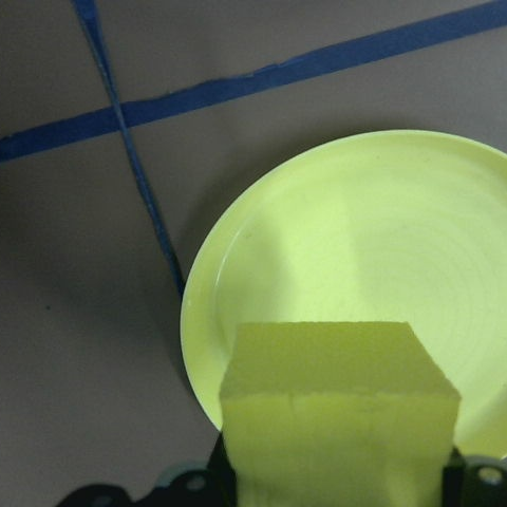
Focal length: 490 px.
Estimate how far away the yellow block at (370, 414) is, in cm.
11.1
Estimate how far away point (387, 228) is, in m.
0.230
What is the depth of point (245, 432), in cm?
11.2
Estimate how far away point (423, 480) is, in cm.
11.7
